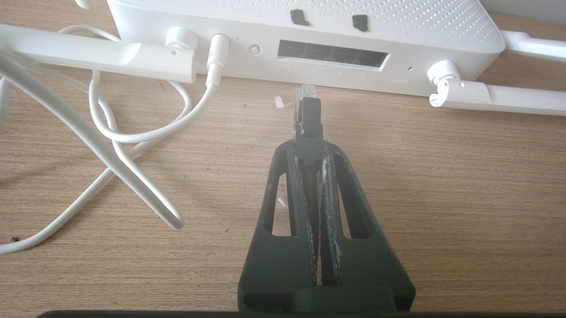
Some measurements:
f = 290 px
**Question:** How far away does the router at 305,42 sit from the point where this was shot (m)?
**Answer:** The depth is 0.140 meters.

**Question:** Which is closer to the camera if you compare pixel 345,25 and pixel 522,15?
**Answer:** The nearer one is pixel 345,25.

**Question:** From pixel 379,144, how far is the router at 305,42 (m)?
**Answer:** ~0.062 meters

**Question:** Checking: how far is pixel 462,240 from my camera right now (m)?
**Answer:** Around 0.125 meters.

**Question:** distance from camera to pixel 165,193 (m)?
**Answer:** Roughly 0.114 meters from the viewpoint.

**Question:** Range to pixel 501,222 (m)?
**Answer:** I'd say 0.132 meters.

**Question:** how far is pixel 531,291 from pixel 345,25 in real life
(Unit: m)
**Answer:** roughly 0.143 meters

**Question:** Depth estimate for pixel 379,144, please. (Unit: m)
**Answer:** It's roughly 0.143 meters from the lens.

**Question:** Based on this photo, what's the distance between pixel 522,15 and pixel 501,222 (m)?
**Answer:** It's about 0.221 meters.

